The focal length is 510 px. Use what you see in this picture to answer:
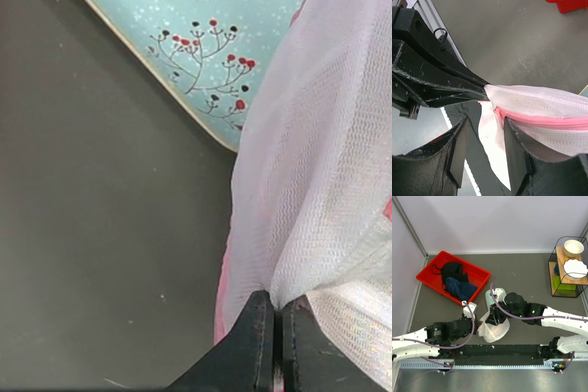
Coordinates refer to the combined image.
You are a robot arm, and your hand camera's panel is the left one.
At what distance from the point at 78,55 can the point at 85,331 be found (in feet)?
0.510

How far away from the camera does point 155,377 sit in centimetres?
27.4

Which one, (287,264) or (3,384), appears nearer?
(287,264)

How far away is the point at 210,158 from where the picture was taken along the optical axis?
302mm

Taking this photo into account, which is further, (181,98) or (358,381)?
(181,98)

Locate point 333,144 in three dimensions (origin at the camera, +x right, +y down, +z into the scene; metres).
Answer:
(0.034, -0.013, 0.122)

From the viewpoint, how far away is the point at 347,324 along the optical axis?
14.4 centimetres

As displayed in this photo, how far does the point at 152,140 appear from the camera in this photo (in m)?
0.302

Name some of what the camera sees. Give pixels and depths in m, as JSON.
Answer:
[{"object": "mint tray", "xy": [181, 4], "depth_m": 0.310}]

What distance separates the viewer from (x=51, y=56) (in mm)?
307

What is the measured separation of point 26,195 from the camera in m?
0.289

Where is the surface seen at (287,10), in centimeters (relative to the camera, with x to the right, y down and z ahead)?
(5.7, -11.5, 31.7)

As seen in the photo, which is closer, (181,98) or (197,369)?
(197,369)

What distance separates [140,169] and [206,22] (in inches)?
3.76

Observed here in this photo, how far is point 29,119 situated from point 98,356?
0.134m

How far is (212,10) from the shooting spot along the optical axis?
31.2 cm

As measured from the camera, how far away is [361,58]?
0.126 metres

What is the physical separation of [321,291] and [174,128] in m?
0.189
